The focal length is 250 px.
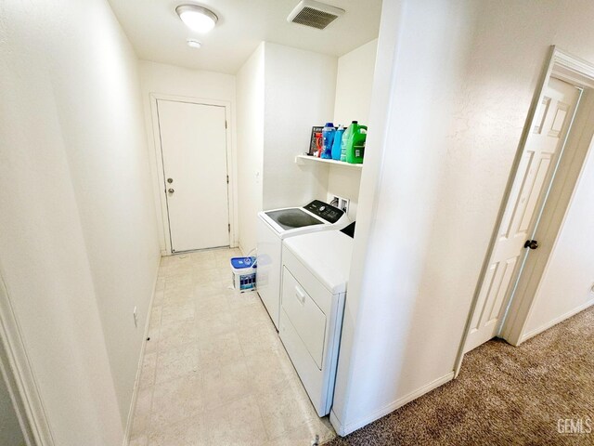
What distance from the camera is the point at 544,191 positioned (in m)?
1.72

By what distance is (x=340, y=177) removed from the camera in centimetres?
244

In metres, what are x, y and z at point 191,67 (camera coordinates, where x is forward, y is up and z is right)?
(2.80, 1.75, -1.19)

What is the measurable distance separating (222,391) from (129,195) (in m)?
1.49

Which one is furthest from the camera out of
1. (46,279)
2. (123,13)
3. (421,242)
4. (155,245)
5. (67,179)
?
(155,245)

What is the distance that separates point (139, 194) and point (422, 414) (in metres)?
2.63

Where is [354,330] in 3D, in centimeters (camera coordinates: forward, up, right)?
(117, -50, 27)

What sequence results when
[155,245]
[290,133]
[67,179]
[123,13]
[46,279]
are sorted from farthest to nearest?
[155,245], [290,133], [123,13], [67,179], [46,279]

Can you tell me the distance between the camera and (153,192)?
3.01 m

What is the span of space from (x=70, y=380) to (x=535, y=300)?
275cm

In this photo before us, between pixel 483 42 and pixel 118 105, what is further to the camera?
pixel 118 105

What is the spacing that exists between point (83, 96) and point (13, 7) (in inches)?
20.9

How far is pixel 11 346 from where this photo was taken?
55cm

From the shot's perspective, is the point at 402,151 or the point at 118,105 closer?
the point at 402,151

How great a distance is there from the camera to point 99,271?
1112 millimetres

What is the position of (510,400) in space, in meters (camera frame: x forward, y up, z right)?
(1.58, -1.13, 1.35)

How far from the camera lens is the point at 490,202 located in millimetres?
1290

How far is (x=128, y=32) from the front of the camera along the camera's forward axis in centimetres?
199

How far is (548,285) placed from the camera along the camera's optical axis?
1.96m

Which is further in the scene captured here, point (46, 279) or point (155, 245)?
point (155, 245)

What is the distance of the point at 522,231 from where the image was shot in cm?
177

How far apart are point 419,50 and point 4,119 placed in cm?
120

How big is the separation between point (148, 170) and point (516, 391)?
369cm
